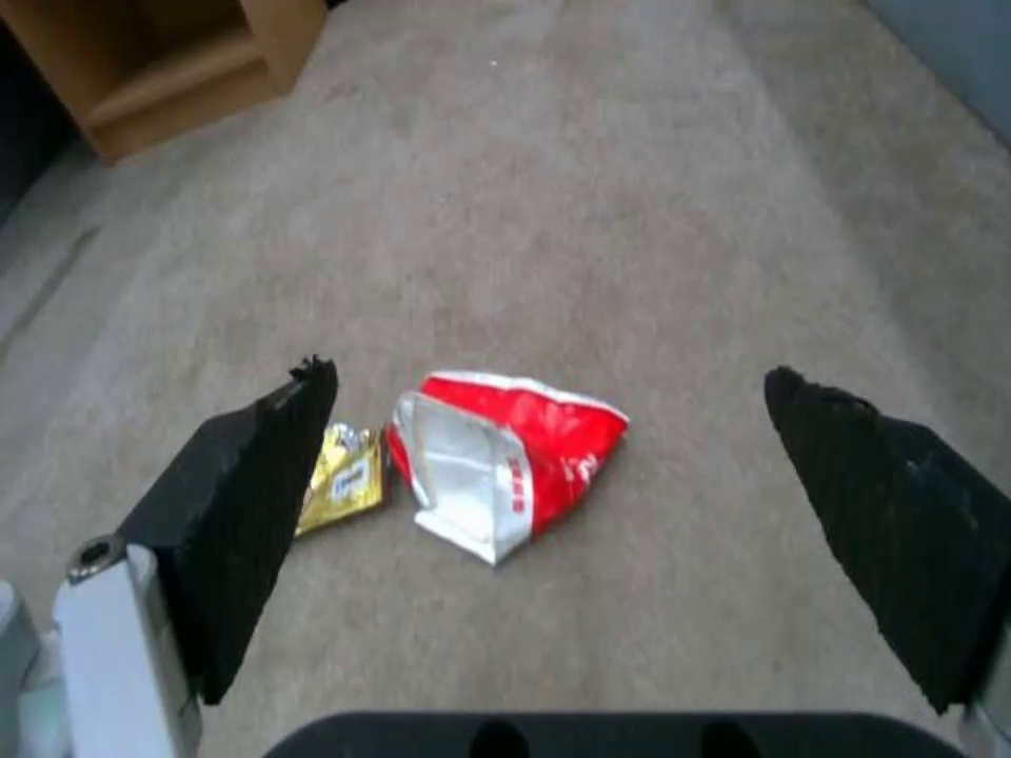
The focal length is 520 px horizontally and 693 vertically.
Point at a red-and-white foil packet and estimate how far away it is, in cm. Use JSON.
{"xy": [500, 454], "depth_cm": 31.2}
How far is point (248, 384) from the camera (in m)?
0.499
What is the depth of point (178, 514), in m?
0.072
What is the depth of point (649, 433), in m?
0.345
